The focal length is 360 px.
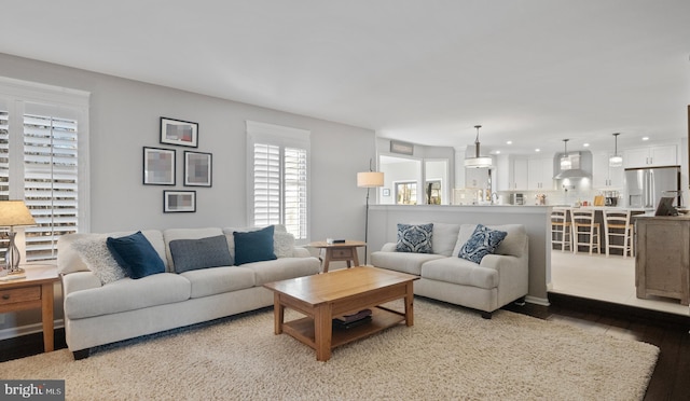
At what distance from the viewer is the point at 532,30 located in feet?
8.95

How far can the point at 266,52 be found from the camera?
3137mm

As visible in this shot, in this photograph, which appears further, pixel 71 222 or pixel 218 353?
pixel 71 222

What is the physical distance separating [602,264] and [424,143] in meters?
3.89

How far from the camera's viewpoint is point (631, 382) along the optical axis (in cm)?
232

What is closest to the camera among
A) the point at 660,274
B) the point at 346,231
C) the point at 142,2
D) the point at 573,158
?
the point at 142,2

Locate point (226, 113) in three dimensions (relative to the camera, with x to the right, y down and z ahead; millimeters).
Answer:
(-1504, -1106, 4590)

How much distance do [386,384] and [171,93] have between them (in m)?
3.77

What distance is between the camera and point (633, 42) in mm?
2910

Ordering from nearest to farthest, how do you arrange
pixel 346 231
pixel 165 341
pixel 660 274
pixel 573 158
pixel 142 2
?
pixel 142 2
pixel 165 341
pixel 660 274
pixel 346 231
pixel 573 158

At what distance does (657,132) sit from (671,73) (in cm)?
375

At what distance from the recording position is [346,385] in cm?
229

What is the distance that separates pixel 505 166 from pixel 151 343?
9.05 metres

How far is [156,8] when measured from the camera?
7.99ft

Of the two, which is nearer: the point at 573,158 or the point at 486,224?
the point at 486,224

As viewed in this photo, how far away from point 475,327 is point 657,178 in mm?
7220

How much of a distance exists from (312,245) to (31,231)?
288 centimetres

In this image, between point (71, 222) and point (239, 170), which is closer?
point (71, 222)

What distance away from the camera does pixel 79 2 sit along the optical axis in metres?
2.38

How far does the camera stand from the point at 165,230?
3.96 meters

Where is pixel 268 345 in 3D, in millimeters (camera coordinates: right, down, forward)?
(-614, 1171, 2908)

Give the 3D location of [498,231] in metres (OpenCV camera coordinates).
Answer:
(1.70, 0.34, 3.99)

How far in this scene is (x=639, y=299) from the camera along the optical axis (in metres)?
3.85
